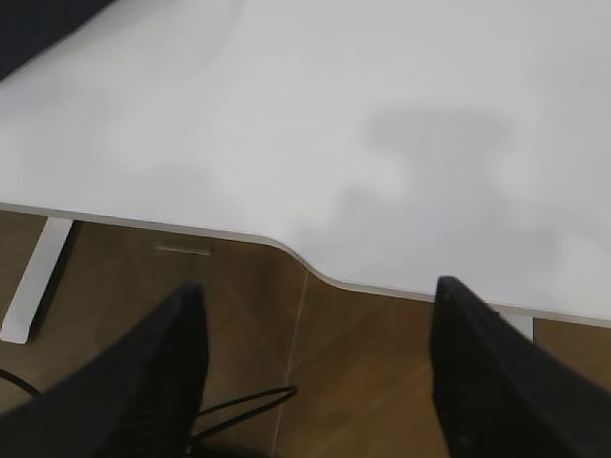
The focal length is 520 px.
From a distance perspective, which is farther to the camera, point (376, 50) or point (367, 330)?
point (367, 330)

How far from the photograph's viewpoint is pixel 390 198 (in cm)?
37.8

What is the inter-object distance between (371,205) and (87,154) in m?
0.229

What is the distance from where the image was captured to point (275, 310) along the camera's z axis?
1265 mm

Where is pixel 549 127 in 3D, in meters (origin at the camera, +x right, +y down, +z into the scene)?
(0.182, -0.075, 0.385)

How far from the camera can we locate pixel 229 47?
449mm

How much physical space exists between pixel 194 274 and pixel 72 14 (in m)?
0.921

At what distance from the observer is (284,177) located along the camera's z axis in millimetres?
394

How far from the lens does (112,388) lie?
7.8cm

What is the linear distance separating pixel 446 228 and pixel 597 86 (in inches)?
6.66

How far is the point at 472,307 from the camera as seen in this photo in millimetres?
101

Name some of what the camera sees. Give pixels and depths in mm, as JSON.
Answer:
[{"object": "bag", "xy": [42, 9], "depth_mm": 429}]

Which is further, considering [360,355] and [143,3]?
[360,355]

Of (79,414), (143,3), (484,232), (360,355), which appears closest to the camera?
(79,414)

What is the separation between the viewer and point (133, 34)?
46.6 cm

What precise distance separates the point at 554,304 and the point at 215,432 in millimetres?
983

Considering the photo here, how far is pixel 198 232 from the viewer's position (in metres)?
0.395

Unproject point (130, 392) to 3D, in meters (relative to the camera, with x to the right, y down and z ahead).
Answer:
(-0.025, 0.023, 0.077)
